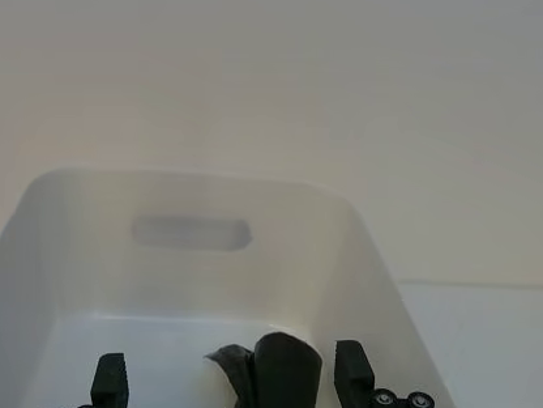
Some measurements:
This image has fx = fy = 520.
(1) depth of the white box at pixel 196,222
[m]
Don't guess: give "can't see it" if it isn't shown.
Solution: Roughly 0.321 m.
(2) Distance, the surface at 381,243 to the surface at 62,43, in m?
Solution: Looks like 0.275 m.
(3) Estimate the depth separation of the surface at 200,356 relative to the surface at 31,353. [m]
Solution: Around 0.047 m, I think.
